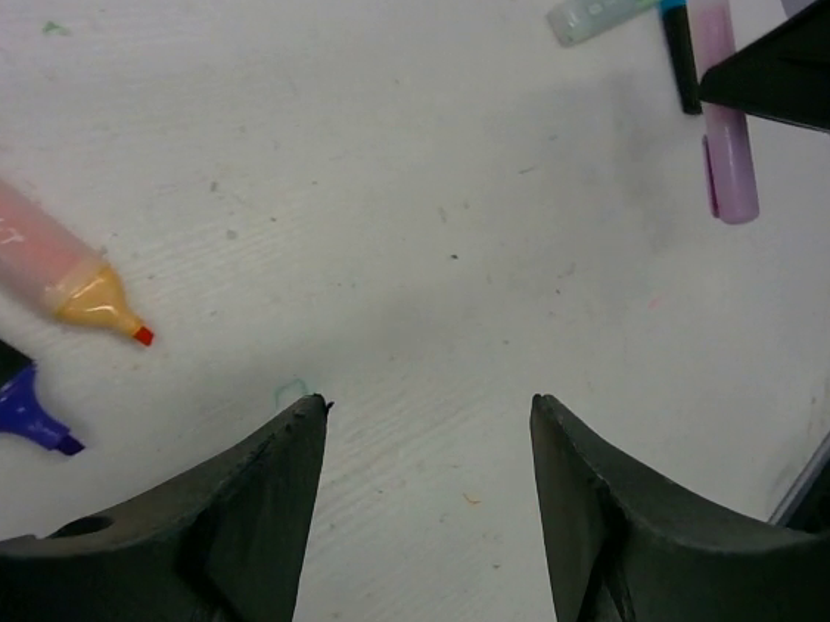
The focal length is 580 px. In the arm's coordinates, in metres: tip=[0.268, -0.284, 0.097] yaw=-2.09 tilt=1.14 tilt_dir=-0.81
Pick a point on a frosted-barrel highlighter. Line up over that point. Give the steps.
Frosted-barrel highlighter: pixel (37, 258)
Where the gripper would land: (318, 411)
Gap right in the image: about -0.093 m
Gap up in the image: about 0.042 m
Image right, in the arm's axes = (cos(yaw), sin(yaw)) = (cos(-2.09), sin(-2.09)) = (-0.496, -0.868)
Image up, in the arm's axes = (-sin(yaw), cos(yaw)) = (0.868, -0.496)
Move = gap right * image right + gap up * image up = -0.093 * (-0.496, -0.868) + 0.042 * (0.868, -0.496) = (0.083, 0.060) m
Goal = tip + move = (0.268, -0.284) + (0.083, 0.060) = (0.351, -0.224) m
Distance to move = sqrt(0.083^2 + 0.060^2) = 0.102 m
Lined up before the move (within 0.02 m)? 0.102 >= 0.02, so no
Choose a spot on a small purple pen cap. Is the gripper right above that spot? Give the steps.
Small purple pen cap: pixel (729, 159)
Where the gripper would land: (318, 411)
Gap right in the image: about 0.157 m
Gap up in the image: about 0.115 m
Image right, in the arm's axes = (cos(yaw), sin(yaw)) = (cos(-2.09), sin(-2.09)) = (-0.496, -0.868)
Image up, in the arm's axes = (-sin(yaw), cos(yaw)) = (0.868, -0.496)
Move = gap right * image right + gap up * image up = 0.157 * (-0.496, -0.868) + 0.115 * (0.868, -0.496) = (0.022, -0.193) m
Goal = tip + move = (0.268, -0.284) + (0.022, -0.193) = (0.290, -0.477) m
Distance to move = sqrt(0.022^2 + (-0.193)^2) = 0.194 m
Lined up (within 0.02 m)? 0.194 >= 0.02, so no
